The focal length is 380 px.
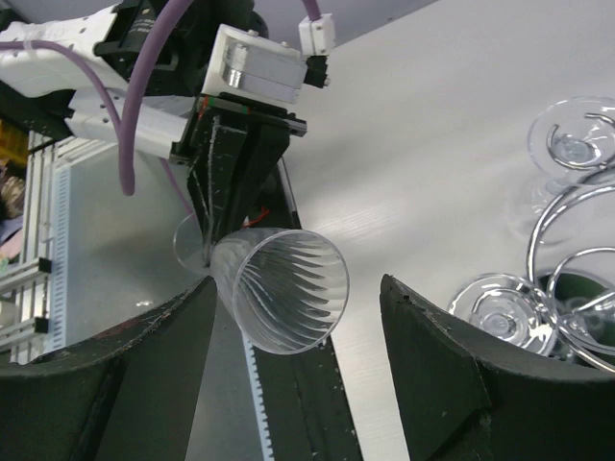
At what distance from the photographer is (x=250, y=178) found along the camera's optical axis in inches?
10.91

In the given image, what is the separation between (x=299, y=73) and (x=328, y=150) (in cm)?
43.2

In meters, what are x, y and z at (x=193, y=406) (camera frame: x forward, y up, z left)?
(0.116, -0.054, 0.035)

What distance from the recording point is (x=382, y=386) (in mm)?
487

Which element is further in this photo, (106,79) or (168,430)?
(106,79)

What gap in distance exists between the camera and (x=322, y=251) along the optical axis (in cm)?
18.3

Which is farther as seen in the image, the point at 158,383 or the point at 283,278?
the point at 283,278

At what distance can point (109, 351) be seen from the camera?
3.01 inches

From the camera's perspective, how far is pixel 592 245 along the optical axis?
46.7 cm

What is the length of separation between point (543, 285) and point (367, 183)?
27.7cm

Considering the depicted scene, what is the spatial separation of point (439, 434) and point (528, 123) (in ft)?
1.912

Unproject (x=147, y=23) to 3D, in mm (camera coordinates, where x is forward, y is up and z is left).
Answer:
(310, 175, 133)

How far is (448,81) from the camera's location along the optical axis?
60.9cm

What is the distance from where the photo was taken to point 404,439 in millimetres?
460

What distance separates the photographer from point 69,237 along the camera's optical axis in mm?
750

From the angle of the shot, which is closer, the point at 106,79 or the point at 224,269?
the point at 224,269

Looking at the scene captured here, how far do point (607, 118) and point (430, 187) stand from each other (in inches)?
11.67
